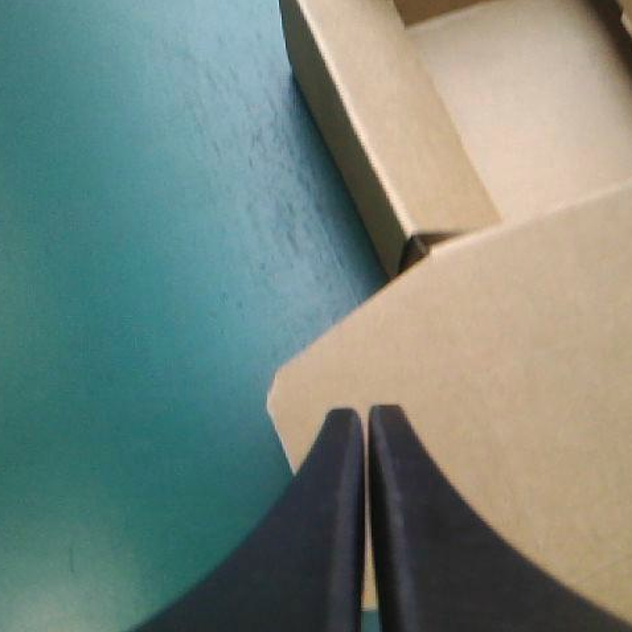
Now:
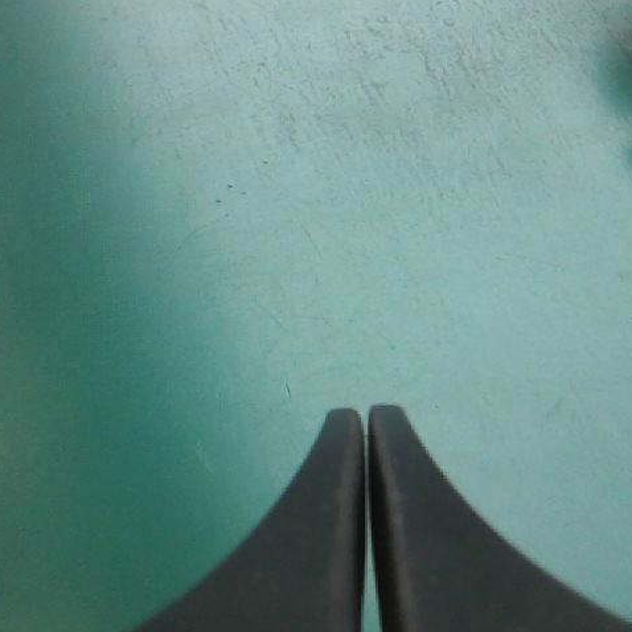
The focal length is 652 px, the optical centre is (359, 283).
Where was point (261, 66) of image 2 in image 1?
[255, 136]
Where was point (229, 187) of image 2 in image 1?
[224, 297]
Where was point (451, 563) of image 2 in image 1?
on the gripper
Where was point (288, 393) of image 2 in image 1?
hidden
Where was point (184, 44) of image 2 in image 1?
[168, 102]
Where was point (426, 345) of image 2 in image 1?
hidden
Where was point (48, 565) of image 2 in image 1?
out of view
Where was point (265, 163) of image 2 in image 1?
[262, 267]
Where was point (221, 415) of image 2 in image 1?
hidden
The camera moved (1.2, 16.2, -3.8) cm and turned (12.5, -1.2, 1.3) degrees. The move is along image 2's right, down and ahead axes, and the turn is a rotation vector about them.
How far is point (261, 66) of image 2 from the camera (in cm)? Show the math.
Same point in image 1: (255, 136)
Lens distortion: small
With the camera's turn undone = (255, 136) rotated by (-12.5, 1.2, -1.3) degrees = (270, 283)
Parallax in y = 283 − 66 = 217 px
Pixels from centre = 283 − 283 = 0 px
Depth = (focal length × move down − pixels from centre × move ahead) ÷ parallax = (652 × 16.2 − 0 × (-3.8)) ÷ 217 = (10562.4 − 0) ÷ 217 = 10562.4 ÷ 217 = 48.7 cm
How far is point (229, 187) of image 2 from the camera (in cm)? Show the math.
Same point in image 1: (224, 297)
Lens distortion: small
With the camera's turn undone = (224, 297) rotated by (-12.5, 1.2, -1.3) degrees = (236, 445)
Parallax in y = 445 − 187 = 258 px
Pixels from centre = 445 − 283 = 162 px
Depth = (focal length × move down − pixels from centre × move ahead) ÷ parallax = (652 × 16.2 − 162 × (-3.8)) ÷ 258 = (10562.4 − (-615.6)) ÷ 258 = 11178 ÷ 258 = 43.3 cm
